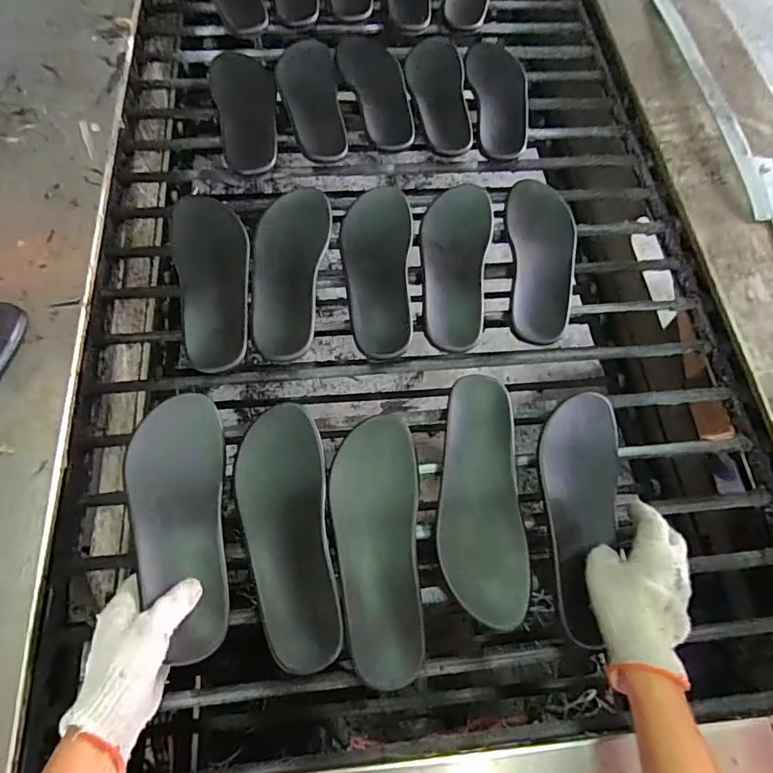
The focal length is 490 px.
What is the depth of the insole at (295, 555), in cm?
49.2
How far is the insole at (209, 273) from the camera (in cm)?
60.7
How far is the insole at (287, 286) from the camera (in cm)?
61.5
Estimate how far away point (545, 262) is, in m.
0.643
